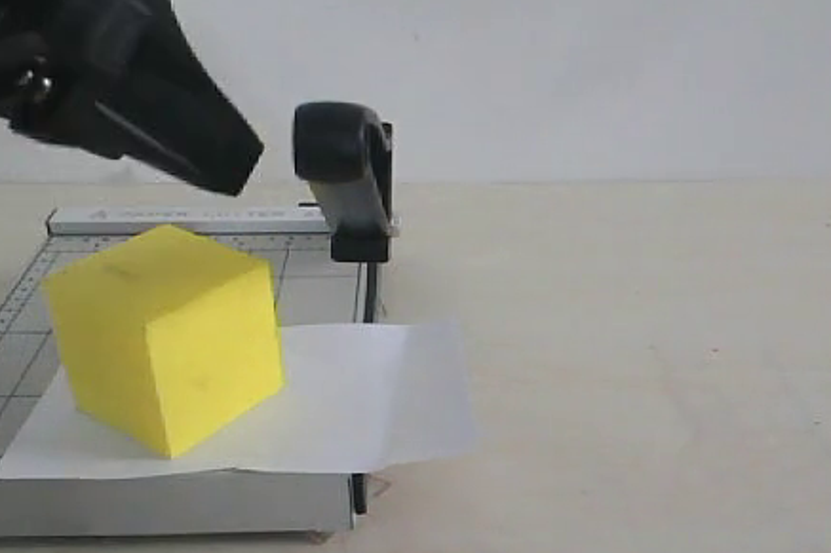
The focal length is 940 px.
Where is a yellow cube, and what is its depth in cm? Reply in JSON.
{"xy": [166, 322], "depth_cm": 33.7}
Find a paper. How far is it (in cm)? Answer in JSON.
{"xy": [373, 398], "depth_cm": 39.7}
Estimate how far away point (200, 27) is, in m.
0.615
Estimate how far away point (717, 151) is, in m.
0.662
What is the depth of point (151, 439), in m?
0.367
